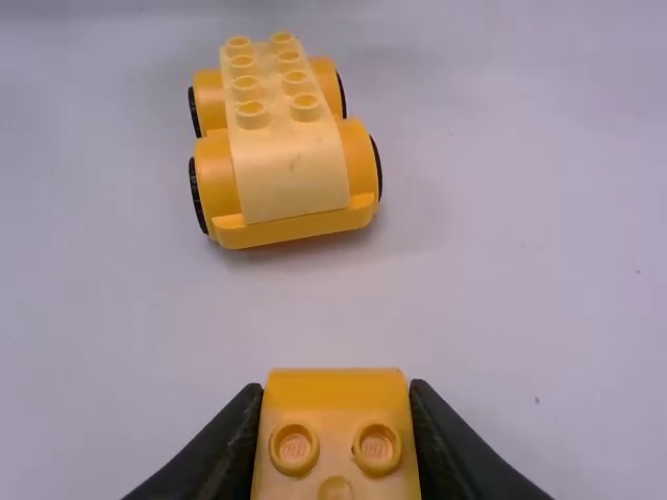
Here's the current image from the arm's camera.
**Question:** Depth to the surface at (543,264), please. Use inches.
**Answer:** 5.5 in

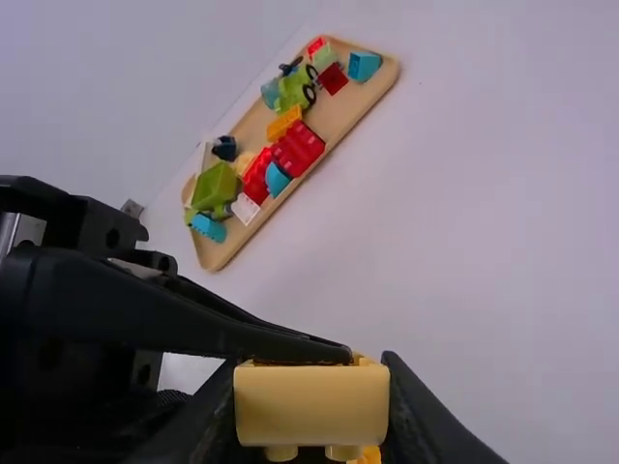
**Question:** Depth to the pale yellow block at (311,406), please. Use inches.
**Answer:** 3.0 in

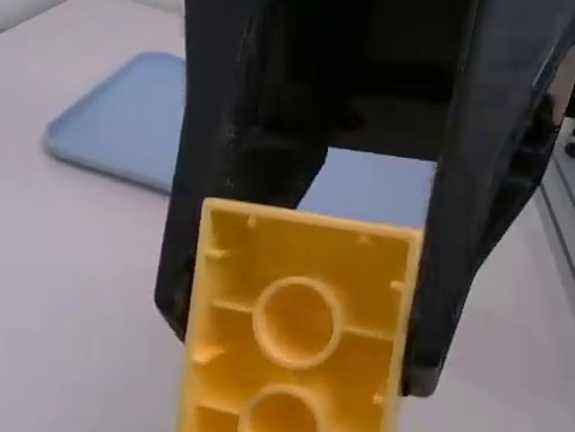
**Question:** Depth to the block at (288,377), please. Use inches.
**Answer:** 3.1 in

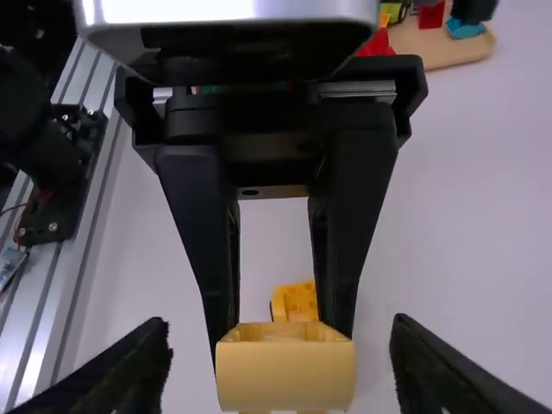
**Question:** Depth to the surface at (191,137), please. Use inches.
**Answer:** 3.9 in

